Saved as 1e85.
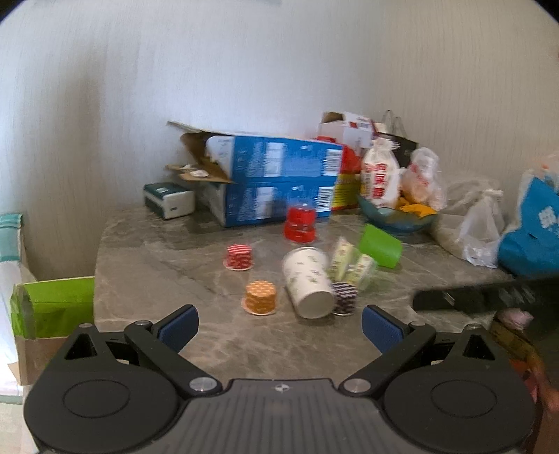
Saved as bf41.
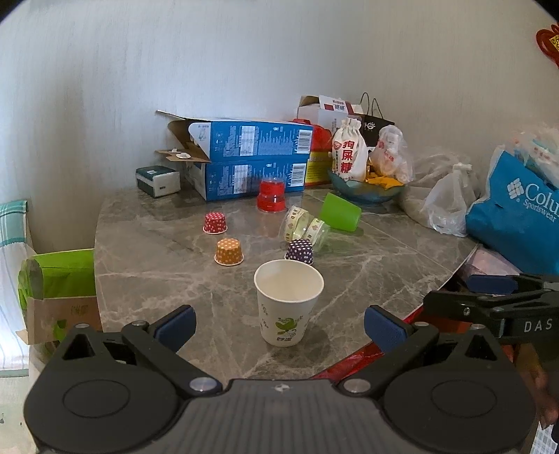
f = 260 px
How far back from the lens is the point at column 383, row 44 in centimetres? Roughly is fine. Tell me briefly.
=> Looks like 88 centimeters.
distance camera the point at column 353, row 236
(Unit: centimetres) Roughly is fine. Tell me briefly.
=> I'd say 54 centimeters.
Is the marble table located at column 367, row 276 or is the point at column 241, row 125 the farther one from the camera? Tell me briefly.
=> The point at column 241, row 125 is further.
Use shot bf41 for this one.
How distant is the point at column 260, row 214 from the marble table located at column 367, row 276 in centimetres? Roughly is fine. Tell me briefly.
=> ~29 centimeters
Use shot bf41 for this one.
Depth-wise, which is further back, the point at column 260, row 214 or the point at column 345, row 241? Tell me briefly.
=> The point at column 260, row 214 is more distant.
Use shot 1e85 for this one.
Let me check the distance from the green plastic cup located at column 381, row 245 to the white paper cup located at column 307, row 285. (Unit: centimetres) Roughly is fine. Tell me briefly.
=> About 21 centimeters.
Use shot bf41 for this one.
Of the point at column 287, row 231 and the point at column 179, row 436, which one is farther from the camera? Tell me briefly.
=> The more distant is the point at column 287, row 231.
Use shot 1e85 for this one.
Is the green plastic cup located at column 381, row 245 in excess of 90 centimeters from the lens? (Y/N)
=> N
